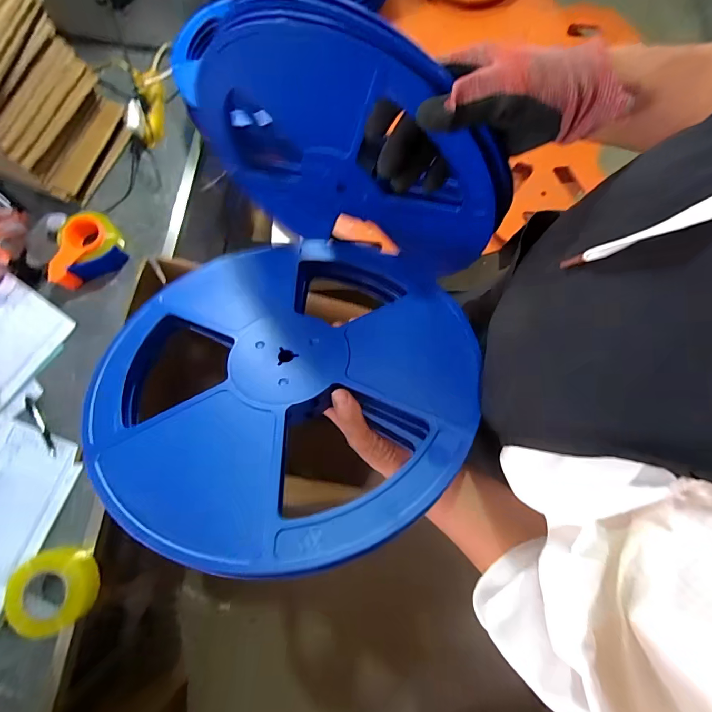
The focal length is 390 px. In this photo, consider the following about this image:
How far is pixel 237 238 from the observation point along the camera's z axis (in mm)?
1596

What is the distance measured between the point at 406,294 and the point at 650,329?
0.721ft

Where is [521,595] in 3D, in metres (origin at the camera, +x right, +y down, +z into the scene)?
(0.114, 0.165, 0.271)

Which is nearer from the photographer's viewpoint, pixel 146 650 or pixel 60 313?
pixel 60 313

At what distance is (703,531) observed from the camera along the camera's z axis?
141 mm

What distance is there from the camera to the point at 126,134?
0.933 metres

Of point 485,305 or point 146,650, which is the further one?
point 146,650

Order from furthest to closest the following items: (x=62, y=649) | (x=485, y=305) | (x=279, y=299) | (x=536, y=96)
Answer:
(x=62, y=649) → (x=485, y=305) → (x=279, y=299) → (x=536, y=96)

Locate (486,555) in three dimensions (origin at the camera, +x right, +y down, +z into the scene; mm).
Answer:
(105, 161, 316)

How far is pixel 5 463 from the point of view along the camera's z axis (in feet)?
2.590

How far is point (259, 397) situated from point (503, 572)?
23.0 cm

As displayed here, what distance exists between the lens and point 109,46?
101.9cm

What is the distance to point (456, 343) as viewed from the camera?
33.7 cm

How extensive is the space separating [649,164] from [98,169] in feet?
3.547

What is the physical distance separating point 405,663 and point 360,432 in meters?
1.406

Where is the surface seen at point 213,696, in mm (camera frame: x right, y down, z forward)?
(-465, 1109, 1277)

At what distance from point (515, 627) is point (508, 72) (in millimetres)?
370

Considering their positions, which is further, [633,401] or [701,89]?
[701,89]

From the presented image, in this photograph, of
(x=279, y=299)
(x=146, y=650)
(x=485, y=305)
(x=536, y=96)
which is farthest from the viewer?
(x=146, y=650)

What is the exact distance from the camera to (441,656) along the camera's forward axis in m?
1.356

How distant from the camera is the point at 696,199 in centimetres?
18.2

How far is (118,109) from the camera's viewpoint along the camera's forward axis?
93.3 centimetres

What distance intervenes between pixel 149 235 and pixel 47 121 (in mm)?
272
